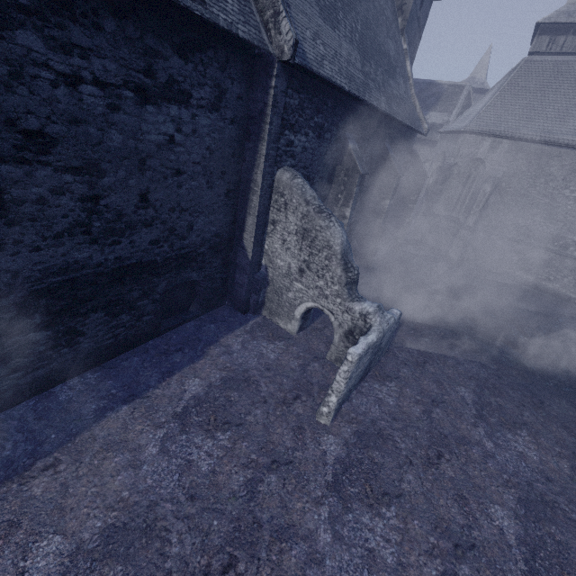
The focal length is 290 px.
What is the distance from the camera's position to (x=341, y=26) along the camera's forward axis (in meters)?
9.24

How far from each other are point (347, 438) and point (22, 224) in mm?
7151

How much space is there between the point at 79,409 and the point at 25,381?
3.64ft

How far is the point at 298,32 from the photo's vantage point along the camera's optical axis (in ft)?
22.2

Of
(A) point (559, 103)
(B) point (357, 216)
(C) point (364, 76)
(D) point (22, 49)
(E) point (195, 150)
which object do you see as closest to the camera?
(D) point (22, 49)

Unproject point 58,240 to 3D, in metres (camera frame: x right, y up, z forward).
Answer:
(-3.99, 0.82, 5.01)

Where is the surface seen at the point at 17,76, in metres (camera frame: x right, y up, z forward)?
(-3.62, 2.83, 3.85)

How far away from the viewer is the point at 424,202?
19.8 metres

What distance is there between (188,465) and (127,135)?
606 centimetres

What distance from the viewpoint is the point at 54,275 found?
518cm

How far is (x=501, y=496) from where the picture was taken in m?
5.75

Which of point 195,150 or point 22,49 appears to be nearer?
point 22,49

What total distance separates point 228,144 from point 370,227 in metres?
9.57

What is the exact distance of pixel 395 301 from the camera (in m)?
12.7

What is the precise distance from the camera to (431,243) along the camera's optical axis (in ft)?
68.5

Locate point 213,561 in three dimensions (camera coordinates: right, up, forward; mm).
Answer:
(-1064, -3916, 4129)

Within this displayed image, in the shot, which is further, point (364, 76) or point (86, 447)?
point (364, 76)

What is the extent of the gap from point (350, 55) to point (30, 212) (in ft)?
33.1

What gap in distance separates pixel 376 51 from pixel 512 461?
1471 cm

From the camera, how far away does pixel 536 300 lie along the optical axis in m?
16.0

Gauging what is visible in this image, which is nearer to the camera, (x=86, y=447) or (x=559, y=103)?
(x=86, y=447)

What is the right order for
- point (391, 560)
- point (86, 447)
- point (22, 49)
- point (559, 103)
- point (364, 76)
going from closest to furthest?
point (22, 49) → point (391, 560) → point (86, 447) → point (364, 76) → point (559, 103)

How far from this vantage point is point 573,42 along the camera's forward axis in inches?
763
